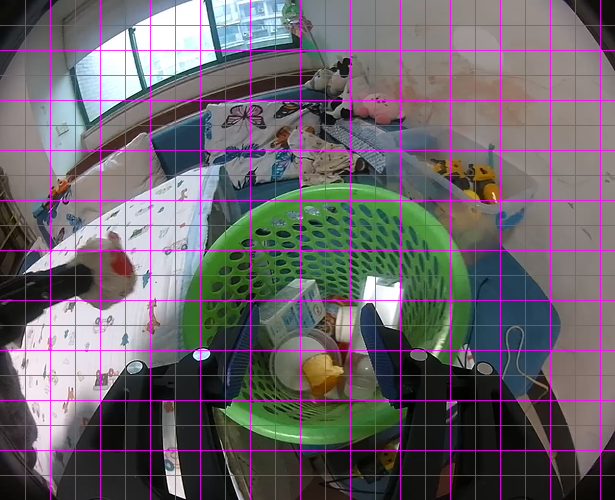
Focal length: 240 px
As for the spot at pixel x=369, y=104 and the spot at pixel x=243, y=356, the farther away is the spot at pixel x=369, y=104.
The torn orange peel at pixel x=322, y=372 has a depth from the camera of 254 millimetres.
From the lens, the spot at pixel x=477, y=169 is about 509 millimetres away.
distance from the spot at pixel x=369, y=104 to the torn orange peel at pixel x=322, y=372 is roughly 1024 millimetres
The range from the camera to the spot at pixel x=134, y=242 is 346 millimetres.
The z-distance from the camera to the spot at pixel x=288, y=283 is 357 millimetres.
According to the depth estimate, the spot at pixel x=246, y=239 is 282 millimetres from the camera.
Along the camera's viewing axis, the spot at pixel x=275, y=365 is 271 millimetres out.
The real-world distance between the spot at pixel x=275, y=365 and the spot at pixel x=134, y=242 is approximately 325 millimetres.
